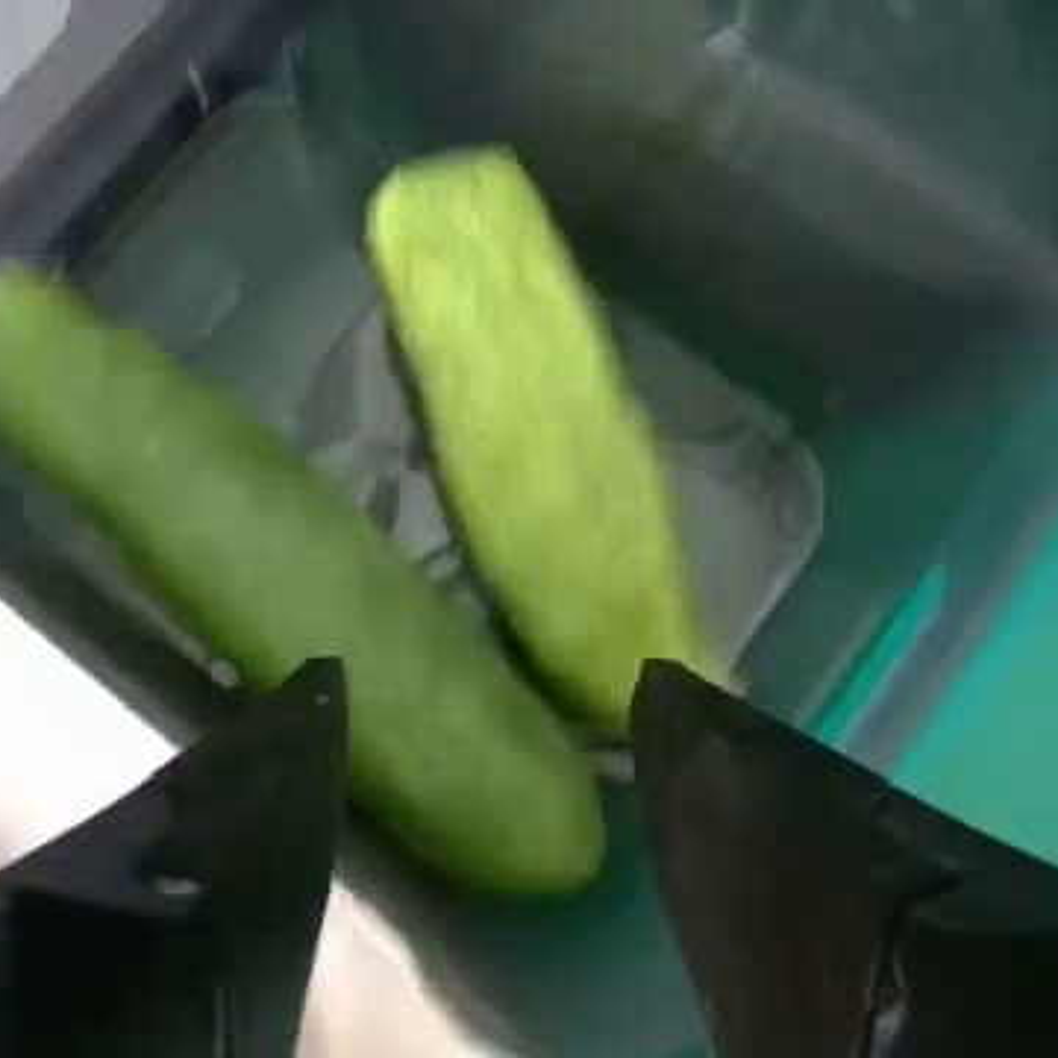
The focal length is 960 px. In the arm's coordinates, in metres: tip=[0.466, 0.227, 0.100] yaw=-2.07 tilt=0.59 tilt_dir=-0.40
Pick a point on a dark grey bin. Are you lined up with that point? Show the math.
Dark grey bin: pixel (930, 324)
Where the gripper would land: (488, 727)
Gap right in the picture ≈ 0.079 m
Gap up in the picture ≈ 0.069 m
Picture right, in the arm's axes = (cos(yaw), sin(yaw)) = (cos(-2.07), sin(-2.07)) = (-0.479, -0.878)
Picture up, in the arm's axes = (-sin(yaw), cos(yaw)) = (0.878, -0.479)
Move = gap right × picture right + gap up × picture up = 0.079 × (-0.479, -0.878) + 0.069 × (0.878, -0.479) = (0.023, -0.102) m
New position = tip + move = (0.466, 0.227) + (0.023, -0.102) = (0.489, 0.125) m
Distance to move = √(0.023² + (-0.102)²) = 0.105 m
Lined up (within 0.02 m)? 0.105 ≥ 0.02, so no
